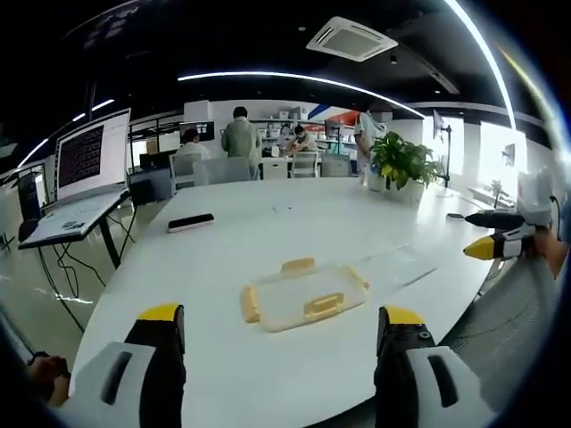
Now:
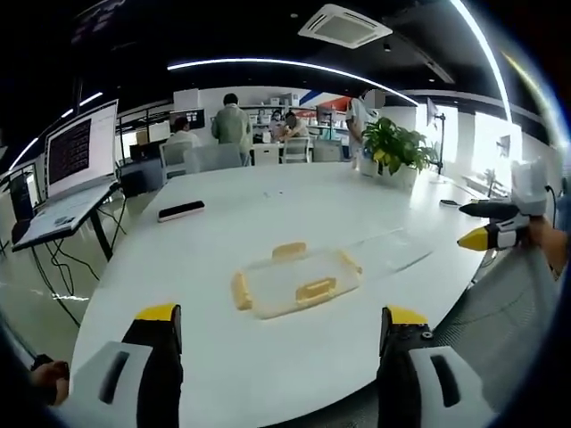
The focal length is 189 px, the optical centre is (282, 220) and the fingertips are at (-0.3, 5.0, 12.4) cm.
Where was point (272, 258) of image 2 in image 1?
[281, 272]
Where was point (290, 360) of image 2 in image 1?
[296, 372]
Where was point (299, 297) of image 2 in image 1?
[307, 311]
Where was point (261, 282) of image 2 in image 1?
[269, 296]
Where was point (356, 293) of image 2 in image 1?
[363, 308]
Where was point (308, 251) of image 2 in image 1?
[316, 266]
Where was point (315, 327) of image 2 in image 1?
[322, 341]
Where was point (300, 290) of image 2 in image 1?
[308, 305]
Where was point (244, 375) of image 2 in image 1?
[249, 385]
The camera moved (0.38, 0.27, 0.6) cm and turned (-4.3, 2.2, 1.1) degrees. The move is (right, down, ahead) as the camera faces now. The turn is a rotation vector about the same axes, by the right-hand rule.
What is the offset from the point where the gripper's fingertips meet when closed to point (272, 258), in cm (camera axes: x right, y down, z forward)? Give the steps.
Match in image 1: (281, 272)
Lens distortion: small
Corrected for the turn = (281, 272) rotated by (4.3, -2.2, -1.1) degrees = (275, 257)
Disparity in x = 275 − 272 = 3 px, too small to triangulate
Depth ≈ 31.4 cm
Right of the camera = (x − centre x) × depth ÷ focal length = (272 − 282) × 31.4 ÷ 189 = -1.7 cm
Down from the camera = (y − centre y) × depth ÷ focal length = (258 − 220) × 31.4 ÷ 189 = 6.3 cm
From the fingertips = (right, down, depth) − fingertips = (-1.7, 6.3, 31.4) − (-0.3, 5.0, 12.4) = (-1.4, 1.3, 19.0) cm
Between the fingers? no
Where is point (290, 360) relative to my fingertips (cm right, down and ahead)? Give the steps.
Match in image 1: (296, 372)
Lens distortion: too large to triangulate
Depth ≈ 16.4 cm
Right of the camera ≈ 0.8 cm
Down from the camera ≈ 15.2 cm
From the fingertips = (right, down, depth) − fingertips = (0.8, 15.2, 16.4) − (-0.3, 5.0, 12.4) = (1.1, 10.2, 4.0) cm
Between the fingers? no
